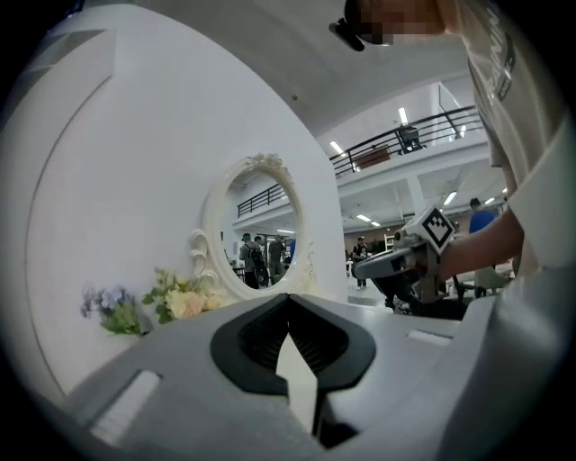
**Question:** Kindly provide the distance between the surface at column 191, row 139 and the surface at column 327, row 212.
**Answer:** Estimated: 1016 mm.

**Question:** distance camera the surface at column 333, row 220
**Answer:** 1166 mm or so.

**Question:** The surface at column 393, row 132 further away than the surface at column 270, row 152?
**Answer:** yes

**Question:** how far apart the surface at column 222, row 244 and the surface at column 333, row 220
**Answer:** Close to 959 mm.

**Question:** Is the surface at column 390, row 170 or the surface at column 327, row 212 the nearer one?
**Answer:** The closer one is the surface at column 327, row 212.

